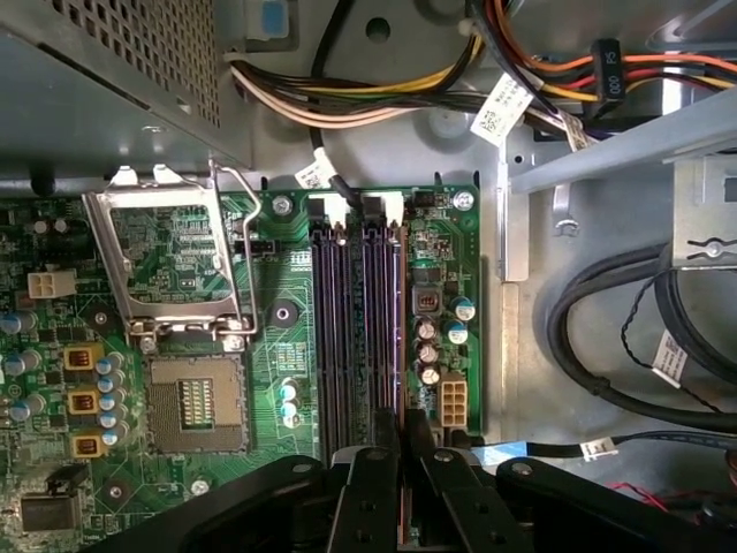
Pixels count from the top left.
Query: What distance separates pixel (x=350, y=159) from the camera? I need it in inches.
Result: 7.4 inches
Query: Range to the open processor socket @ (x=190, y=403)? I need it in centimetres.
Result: 18.7 centimetres
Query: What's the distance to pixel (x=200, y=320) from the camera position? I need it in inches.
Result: 7.0 inches
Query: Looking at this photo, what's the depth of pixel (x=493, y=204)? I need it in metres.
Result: 0.190 metres
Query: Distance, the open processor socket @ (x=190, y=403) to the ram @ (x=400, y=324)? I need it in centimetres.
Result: 9.4 centimetres
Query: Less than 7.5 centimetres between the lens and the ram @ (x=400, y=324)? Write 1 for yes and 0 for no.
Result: 0
